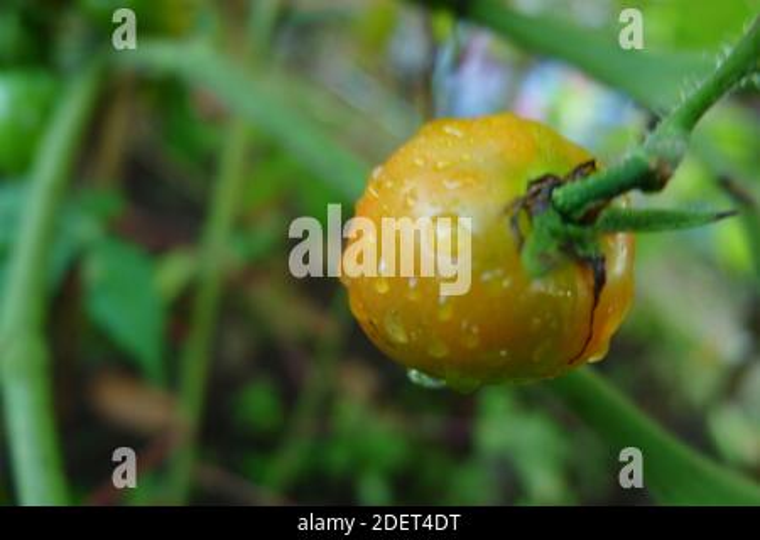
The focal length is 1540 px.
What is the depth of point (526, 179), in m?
0.210
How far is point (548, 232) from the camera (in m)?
0.208
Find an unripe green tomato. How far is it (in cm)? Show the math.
Pixel: (499, 274)
Edge pixels: (431, 122), (532, 378)
Size in the image = sqrt((532 - 431)^2 + (378 - 122)^2) = 275 px
True size ≈ 3.8 cm
Distance from the camera = focal length * true size / size in the image = 1540 * 3.8 / 275 = 21.3 cm
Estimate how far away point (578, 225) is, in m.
0.208
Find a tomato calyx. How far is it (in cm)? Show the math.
Pixel: (559, 237)
Edge pixels: (539, 178), (591, 338)
Size in the image = sqrt((591 - 539)^2 + (338 - 178)^2) = 168 px
True size ≈ 2.3 cm
Distance from the camera = focal length * true size / size in the image = 1540 * 2.3 / 168 = 21.1 cm
